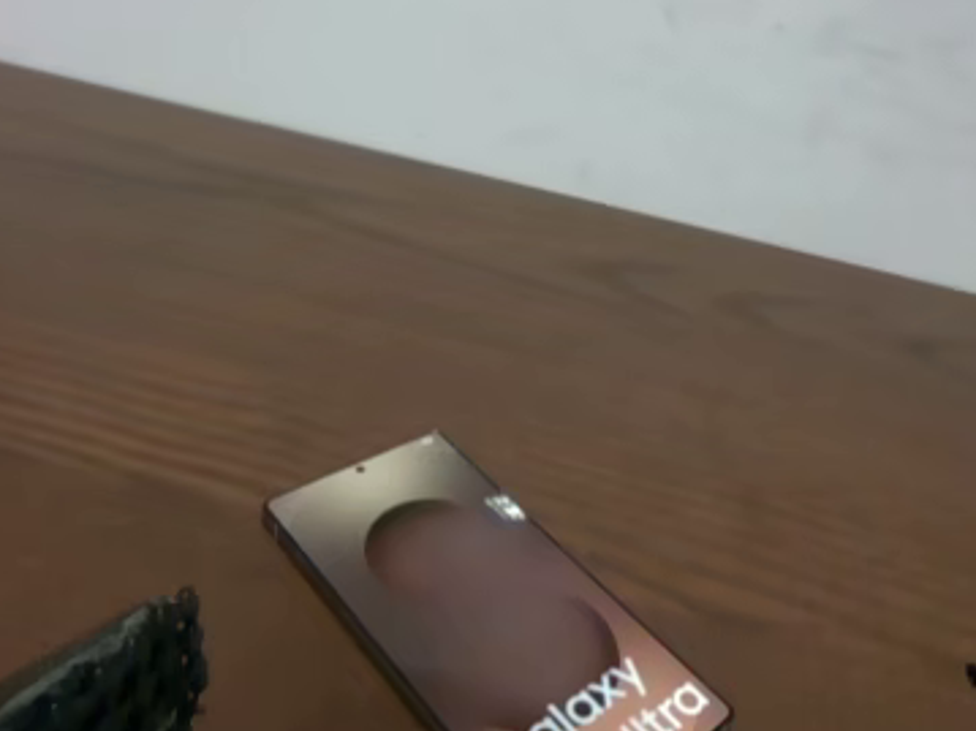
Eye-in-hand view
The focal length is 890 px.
The gripper tips — how far from the phone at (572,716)?
(1) 96 millimeters (2) 190 millimeters
2
